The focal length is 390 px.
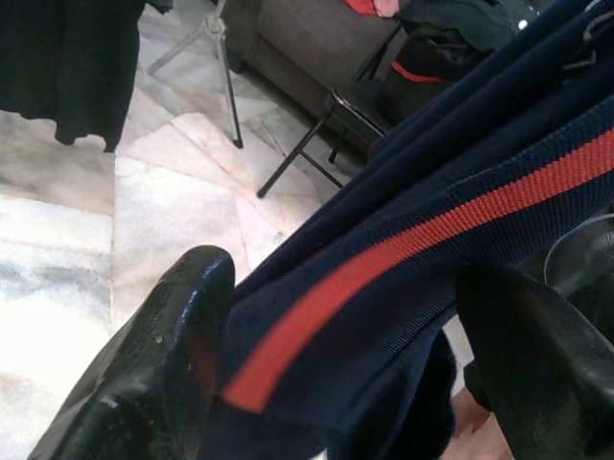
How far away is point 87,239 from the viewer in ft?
2.856

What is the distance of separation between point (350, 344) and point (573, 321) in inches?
2.23

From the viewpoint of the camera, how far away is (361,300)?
10.0 centimetres

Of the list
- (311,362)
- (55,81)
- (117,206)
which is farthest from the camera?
(117,206)

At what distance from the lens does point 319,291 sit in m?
0.102

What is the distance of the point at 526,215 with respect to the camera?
84 millimetres

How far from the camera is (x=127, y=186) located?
3.291ft

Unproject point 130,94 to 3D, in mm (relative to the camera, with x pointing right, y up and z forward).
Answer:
(-397, 309, 849)

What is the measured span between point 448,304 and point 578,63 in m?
0.060

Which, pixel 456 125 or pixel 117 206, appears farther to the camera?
pixel 117 206

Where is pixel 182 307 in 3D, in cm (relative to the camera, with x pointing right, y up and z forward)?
(-2.2, -1.3, 6.7)

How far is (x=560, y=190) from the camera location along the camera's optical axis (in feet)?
0.258

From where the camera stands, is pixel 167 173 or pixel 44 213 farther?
pixel 167 173

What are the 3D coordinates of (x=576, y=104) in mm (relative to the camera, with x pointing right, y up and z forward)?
(53, 26, 76)

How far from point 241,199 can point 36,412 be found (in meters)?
0.690

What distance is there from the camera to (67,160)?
0.975 metres

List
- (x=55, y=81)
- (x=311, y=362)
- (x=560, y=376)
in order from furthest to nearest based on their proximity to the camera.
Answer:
(x=55, y=81)
(x=311, y=362)
(x=560, y=376)

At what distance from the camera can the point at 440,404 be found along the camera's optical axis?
5.43 inches

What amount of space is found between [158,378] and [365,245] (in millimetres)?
55

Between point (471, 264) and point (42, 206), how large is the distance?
1.016 meters

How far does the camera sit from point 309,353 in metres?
0.111

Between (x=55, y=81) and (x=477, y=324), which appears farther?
(x=55, y=81)

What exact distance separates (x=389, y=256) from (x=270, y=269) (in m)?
0.042
